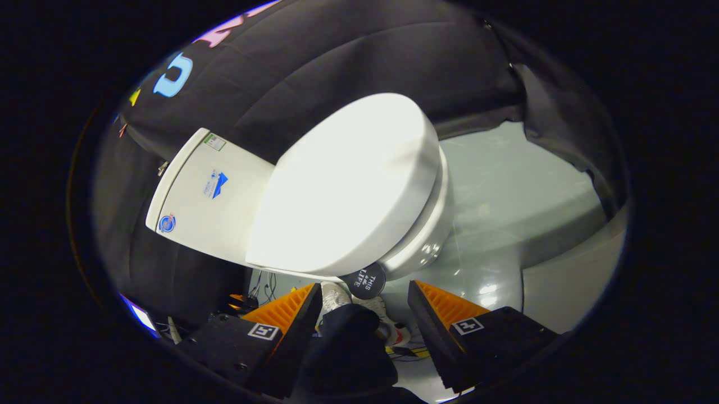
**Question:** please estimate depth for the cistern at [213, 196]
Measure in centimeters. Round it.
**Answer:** 34 centimeters

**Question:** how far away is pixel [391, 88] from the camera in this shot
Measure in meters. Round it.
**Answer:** 0.46 meters

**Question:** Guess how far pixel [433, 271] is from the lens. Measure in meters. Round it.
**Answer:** 0.37 meters

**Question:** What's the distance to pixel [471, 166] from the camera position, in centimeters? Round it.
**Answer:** 42 centimeters

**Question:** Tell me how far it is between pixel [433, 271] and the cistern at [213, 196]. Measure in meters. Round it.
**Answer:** 0.56 meters

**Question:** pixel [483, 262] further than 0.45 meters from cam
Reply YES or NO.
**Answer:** NO

